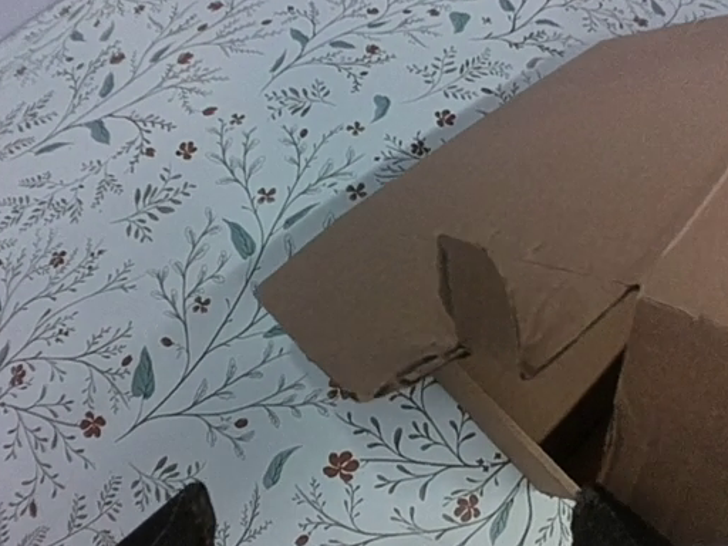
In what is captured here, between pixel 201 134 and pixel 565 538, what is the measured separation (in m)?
0.376

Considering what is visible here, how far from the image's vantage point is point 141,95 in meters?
0.366

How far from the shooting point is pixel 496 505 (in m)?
0.254

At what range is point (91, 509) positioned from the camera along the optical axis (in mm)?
252

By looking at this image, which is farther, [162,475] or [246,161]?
[246,161]

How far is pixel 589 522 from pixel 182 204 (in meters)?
0.317

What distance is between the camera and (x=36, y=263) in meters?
0.313

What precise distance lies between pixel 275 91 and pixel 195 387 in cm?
23.0

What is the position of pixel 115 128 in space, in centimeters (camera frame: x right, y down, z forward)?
(-20.6, -11.8, 35.4)

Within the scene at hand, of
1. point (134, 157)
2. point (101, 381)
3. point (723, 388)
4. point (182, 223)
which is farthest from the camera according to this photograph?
point (134, 157)

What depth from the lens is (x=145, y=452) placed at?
0.875 ft

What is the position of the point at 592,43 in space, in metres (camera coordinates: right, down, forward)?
(0.214, -0.218, 0.389)

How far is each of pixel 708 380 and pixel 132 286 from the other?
32.1 centimetres

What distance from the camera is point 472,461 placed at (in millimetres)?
264

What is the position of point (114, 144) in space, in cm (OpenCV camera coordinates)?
(-20.3, -10.2, 34.9)

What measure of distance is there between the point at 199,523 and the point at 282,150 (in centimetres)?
29.3

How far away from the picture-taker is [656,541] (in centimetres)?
6.4

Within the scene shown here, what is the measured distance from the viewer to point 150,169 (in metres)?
0.339

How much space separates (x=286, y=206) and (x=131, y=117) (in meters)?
0.167

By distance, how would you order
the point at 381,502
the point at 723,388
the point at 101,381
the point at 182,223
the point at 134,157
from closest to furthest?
the point at 723,388
the point at 381,502
the point at 101,381
the point at 182,223
the point at 134,157

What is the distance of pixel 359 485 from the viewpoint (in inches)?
10.25

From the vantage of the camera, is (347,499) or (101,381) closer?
(347,499)

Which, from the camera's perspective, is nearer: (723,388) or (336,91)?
(723,388)
